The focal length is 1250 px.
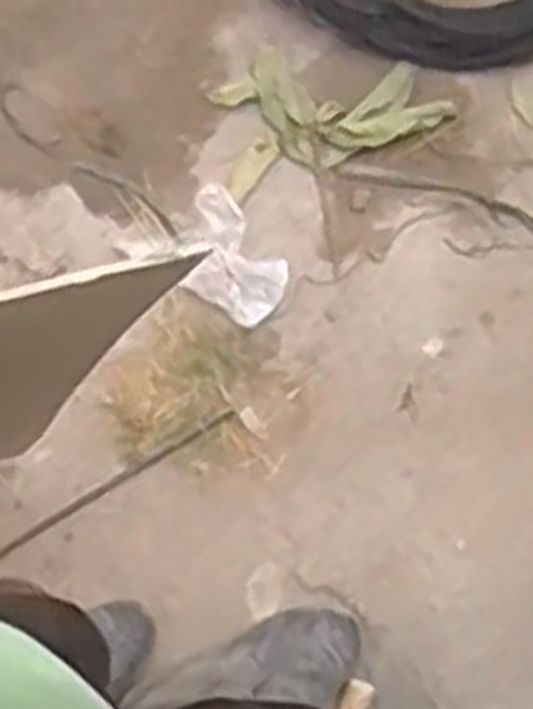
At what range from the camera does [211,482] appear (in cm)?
139.3

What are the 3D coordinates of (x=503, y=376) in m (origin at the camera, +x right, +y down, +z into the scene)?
(0.262, 0.024, 1.380)

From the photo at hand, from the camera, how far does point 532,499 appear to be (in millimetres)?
1323

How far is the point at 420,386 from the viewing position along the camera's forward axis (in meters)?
1.40

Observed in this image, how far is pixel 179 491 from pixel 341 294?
0.29 metres

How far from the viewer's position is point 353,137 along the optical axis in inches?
57.87

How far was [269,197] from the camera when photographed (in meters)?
1.46

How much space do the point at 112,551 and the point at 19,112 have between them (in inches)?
20.86

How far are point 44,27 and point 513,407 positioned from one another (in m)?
0.72

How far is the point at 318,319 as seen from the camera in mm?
1431

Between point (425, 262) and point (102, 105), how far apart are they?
1.392 ft

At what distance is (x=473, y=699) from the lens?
4.158 feet

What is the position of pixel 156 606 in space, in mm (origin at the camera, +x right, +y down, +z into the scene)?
(-118, 271, 1364)

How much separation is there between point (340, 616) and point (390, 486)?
15.2 cm

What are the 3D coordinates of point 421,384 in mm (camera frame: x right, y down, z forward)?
(174, 33, 1399)

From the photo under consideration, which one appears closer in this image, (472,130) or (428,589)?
(428,589)

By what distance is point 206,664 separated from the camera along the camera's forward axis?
128.6cm

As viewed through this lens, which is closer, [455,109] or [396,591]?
[396,591]

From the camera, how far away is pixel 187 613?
1359 mm

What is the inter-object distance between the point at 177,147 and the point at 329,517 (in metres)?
0.47

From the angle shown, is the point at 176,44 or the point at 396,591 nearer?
the point at 396,591
